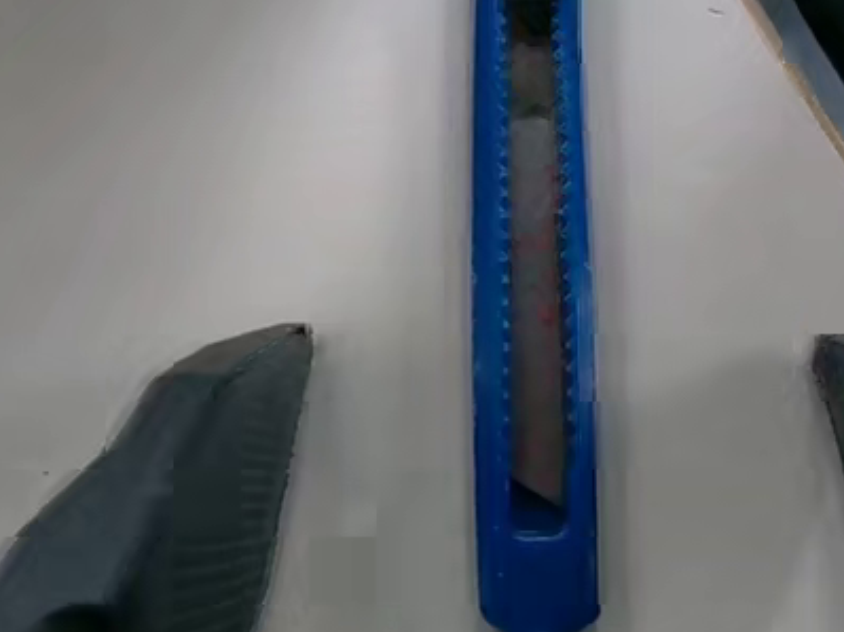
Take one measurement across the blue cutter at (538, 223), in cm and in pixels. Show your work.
Physical size ≈ 1.4 cm
Edges: (473, 224), (587, 223)
Size in the image = √((587 − 473)² + (224 − 223)²) = 114 px
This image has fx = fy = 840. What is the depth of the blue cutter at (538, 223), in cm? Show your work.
Distance from the camera = focal length × physical size ÷ size in the image = 840 × 1.4 ÷ 114 = 10.3 cm
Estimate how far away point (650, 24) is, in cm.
11.4
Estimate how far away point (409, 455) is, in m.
0.097
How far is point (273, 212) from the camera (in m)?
0.107
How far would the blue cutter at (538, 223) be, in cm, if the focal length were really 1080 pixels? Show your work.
Distance from the camera = focal length × physical size ÷ size in the image = 1080 × 1.4 ÷ 114 = 13.3 cm
